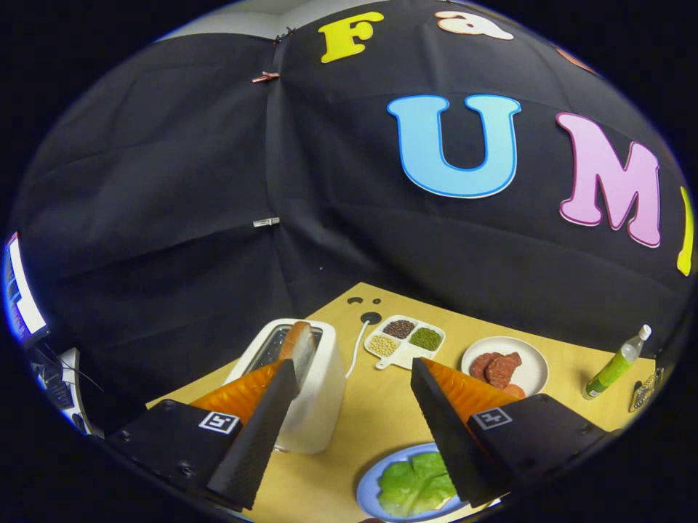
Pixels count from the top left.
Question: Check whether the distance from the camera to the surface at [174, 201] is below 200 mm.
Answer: No

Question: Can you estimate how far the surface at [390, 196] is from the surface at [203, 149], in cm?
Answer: 58.2

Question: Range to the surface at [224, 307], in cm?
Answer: 71.6

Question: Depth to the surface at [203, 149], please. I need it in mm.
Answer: 546

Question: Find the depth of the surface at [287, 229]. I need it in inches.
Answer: 32.6

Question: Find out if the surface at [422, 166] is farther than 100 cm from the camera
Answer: No

